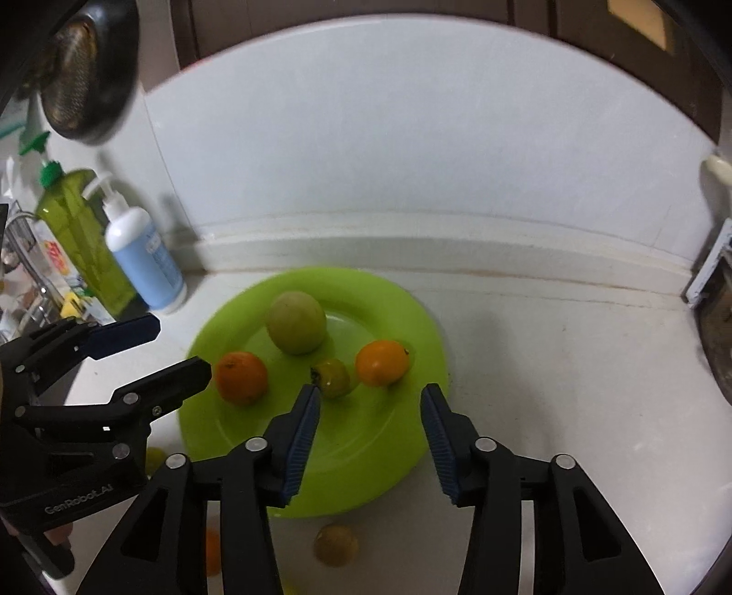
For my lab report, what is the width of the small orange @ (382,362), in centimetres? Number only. 3.7
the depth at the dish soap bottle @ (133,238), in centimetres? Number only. 20.4
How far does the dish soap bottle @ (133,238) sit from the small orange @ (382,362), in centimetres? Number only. 27.2
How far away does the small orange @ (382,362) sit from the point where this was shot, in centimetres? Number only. 18.9
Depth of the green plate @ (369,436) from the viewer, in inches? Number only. 7.0
